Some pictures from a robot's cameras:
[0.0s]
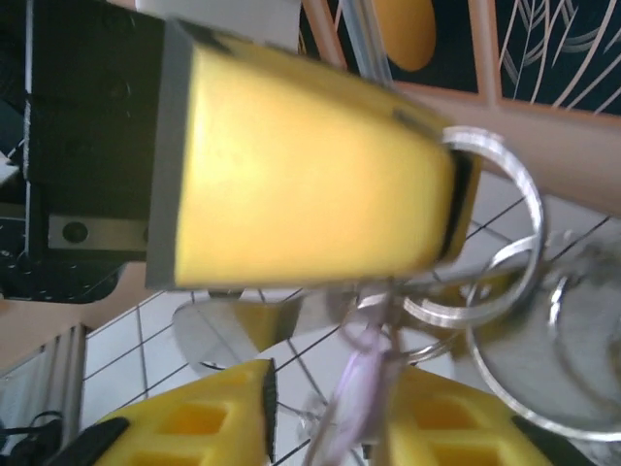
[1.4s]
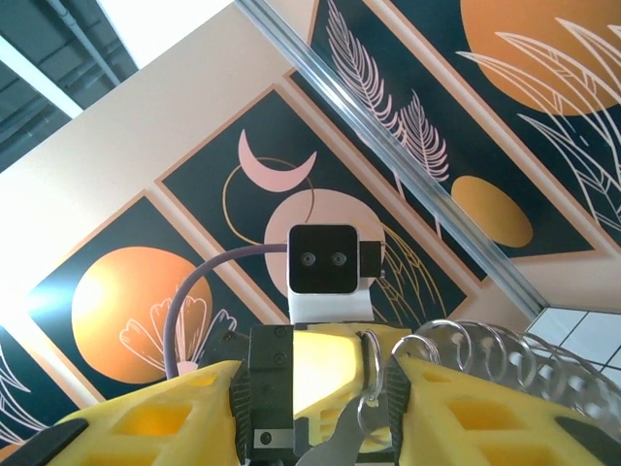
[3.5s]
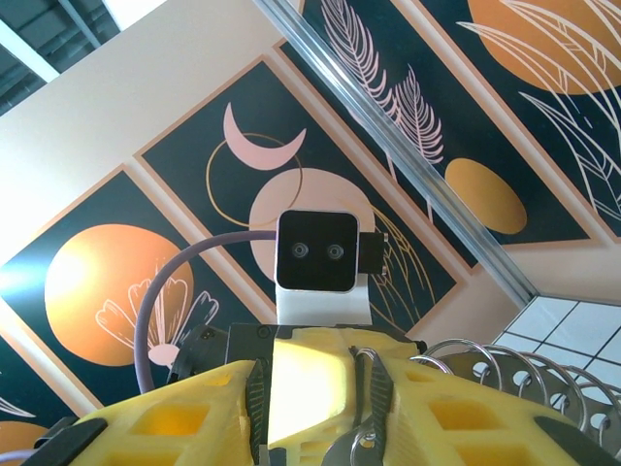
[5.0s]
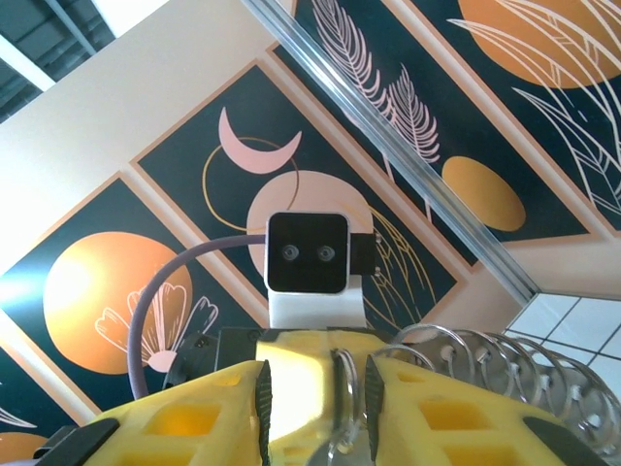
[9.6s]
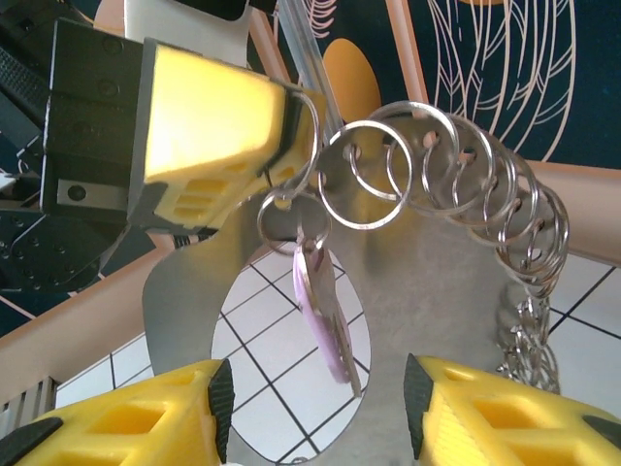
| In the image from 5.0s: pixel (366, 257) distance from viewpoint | 200mm |
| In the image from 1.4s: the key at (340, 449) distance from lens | 156mm |
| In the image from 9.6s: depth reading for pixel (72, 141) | 133mm |
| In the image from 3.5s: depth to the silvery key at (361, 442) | 112mm |
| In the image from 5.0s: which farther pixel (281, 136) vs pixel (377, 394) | Pixel (281, 136) |
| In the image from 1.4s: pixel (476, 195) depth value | 725mm |
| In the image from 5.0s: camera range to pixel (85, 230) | 701mm |
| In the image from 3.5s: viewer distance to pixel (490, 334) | 800mm |
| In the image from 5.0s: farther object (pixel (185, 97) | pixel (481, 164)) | Pixel (185, 97) |
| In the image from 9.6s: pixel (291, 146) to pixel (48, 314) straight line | 762mm |
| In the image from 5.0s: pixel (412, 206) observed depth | 795mm |
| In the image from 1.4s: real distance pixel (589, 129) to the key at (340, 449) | 489mm |
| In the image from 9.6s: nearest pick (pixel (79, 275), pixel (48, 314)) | Pixel (79, 275) |
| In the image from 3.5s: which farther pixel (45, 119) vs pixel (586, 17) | Pixel (45, 119) |
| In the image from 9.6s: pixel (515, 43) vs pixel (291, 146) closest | Pixel (291, 146) |
